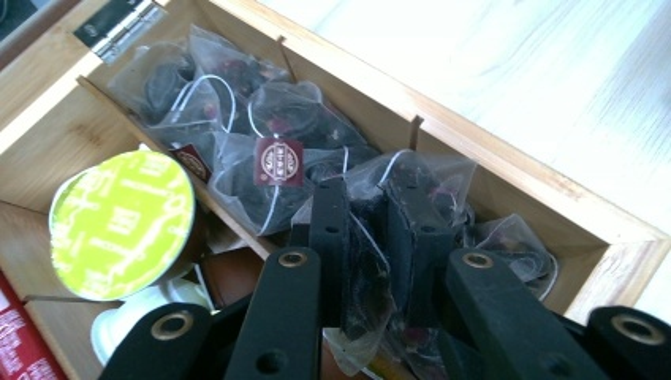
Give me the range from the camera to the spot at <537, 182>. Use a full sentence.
Seen from the camera, the spot at <537, 182> lies at a depth of 10.7cm.
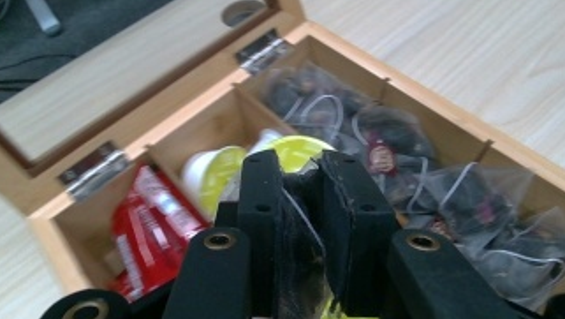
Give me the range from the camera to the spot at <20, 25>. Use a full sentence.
Seen from the camera, the spot at <20, 25> lies at a depth of 154.2cm.
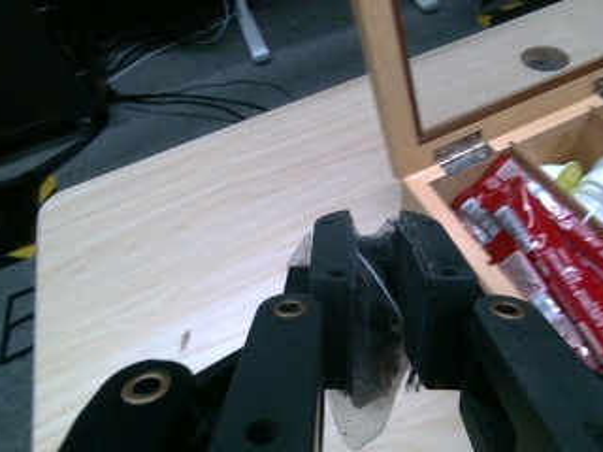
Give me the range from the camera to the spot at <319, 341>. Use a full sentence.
Seen from the camera, the spot at <319, 341> lies at a depth of 6.4cm.
